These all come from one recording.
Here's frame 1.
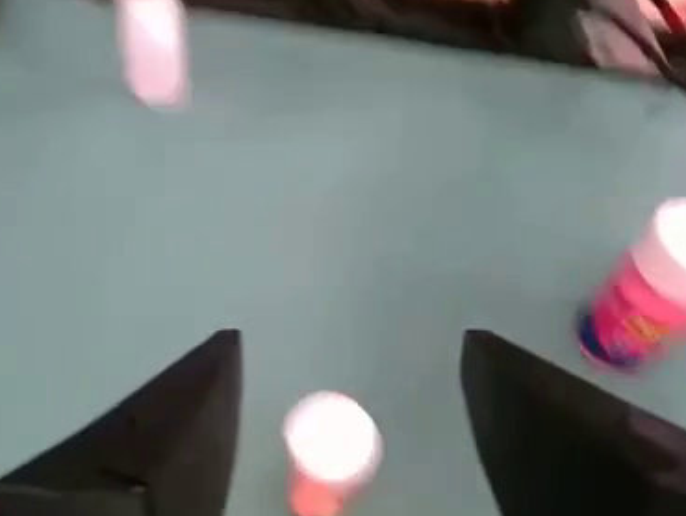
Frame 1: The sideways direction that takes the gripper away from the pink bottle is left.
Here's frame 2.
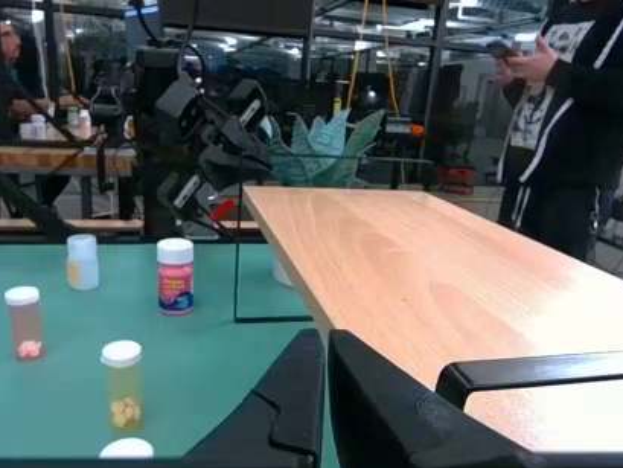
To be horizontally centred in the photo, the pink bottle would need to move right.
